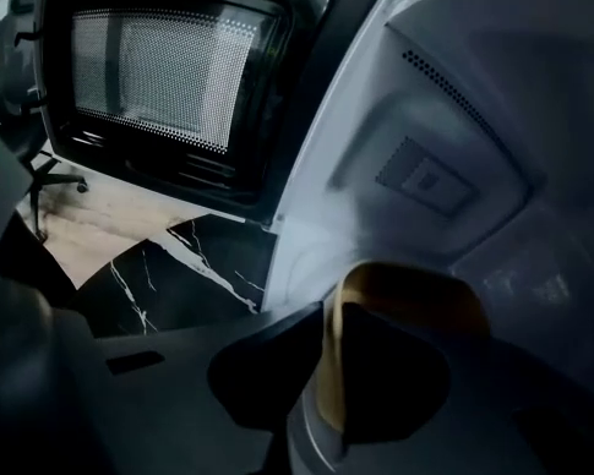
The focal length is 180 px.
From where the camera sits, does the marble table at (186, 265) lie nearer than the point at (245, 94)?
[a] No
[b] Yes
[a] No

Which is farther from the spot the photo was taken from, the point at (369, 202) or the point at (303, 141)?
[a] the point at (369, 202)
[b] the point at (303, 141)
[a] the point at (369, 202)

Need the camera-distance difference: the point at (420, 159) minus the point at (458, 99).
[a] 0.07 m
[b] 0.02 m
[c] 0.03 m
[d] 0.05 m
[d] 0.05 m

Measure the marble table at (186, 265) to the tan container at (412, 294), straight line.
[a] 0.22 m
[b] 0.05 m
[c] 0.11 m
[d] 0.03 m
[a] 0.22 m

